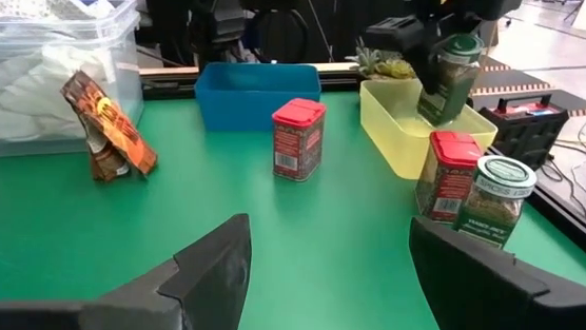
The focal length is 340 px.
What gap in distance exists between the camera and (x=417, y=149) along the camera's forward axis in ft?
1.332

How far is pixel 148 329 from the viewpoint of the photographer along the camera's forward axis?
0.048 m

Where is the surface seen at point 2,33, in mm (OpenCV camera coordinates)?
(-314, -142, 377)

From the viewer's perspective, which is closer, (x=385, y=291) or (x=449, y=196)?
(x=385, y=291)

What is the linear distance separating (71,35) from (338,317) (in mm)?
412

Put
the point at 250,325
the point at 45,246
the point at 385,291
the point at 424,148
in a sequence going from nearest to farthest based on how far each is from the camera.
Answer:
the point at 250,325 < the point at 385,291 < the point at 45,246 < the point at 424,148

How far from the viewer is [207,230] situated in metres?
0.354

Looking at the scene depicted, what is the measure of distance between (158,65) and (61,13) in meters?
0.480

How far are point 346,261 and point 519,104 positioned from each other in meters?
1.897

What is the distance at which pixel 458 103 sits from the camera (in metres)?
0.408

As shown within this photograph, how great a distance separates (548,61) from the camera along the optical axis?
11.467ft

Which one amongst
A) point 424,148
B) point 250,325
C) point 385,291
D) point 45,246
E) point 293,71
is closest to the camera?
point 250,325

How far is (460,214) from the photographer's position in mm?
291

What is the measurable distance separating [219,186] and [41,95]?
0.237 meters

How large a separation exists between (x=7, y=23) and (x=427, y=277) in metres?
0.477

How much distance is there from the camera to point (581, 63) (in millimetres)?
3445

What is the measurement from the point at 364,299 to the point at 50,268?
283 millimetres

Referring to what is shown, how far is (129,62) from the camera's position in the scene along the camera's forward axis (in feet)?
1.597

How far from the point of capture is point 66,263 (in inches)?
12.43

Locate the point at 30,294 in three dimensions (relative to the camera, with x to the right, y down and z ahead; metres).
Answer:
(-0.220, 0.109, 0.287)

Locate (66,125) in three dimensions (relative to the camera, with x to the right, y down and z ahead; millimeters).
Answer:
(-288, -50, 440)

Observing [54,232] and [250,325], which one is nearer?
[250,325]
